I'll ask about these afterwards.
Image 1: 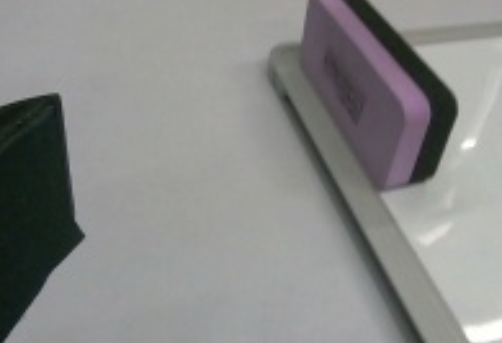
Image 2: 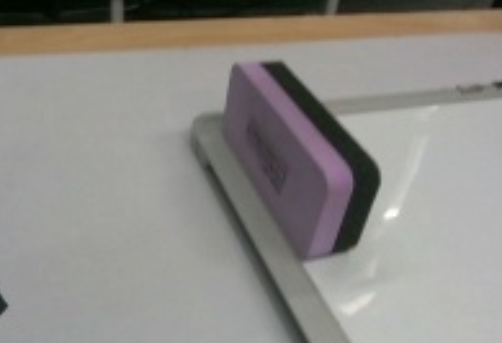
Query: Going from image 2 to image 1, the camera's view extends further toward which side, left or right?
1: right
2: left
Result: 2
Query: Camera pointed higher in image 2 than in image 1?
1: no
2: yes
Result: 2
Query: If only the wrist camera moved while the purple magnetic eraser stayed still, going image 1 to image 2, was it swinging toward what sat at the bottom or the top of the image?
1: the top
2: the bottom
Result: 1
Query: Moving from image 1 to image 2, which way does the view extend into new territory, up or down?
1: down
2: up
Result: 2
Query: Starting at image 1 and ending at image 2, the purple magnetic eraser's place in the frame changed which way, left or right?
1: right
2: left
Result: 2
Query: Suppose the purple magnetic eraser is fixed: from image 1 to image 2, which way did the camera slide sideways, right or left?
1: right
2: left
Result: 1
